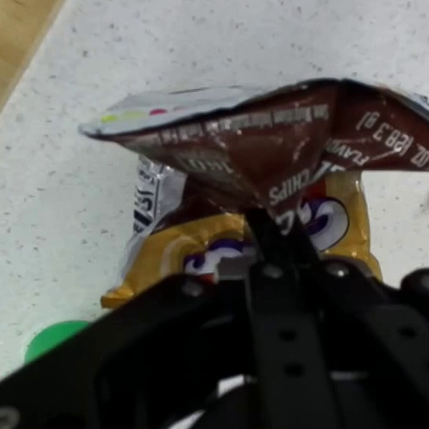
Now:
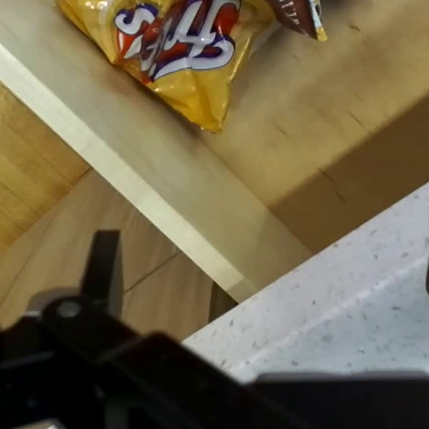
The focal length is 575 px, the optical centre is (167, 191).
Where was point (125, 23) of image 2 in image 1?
moved
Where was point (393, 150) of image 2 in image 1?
out of view
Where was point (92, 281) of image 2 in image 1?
on the gripper
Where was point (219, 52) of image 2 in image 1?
moved
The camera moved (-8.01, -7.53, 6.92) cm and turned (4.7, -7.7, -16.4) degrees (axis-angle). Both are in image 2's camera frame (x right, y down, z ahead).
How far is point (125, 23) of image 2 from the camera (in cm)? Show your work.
In image 1: it moved, so can't triangulate
Estimated depth ≈ 29.3 cm
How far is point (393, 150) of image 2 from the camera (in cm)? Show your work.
In image 1: out of view, so can't triangulate
Estimated depth ≈ 32.5 cm
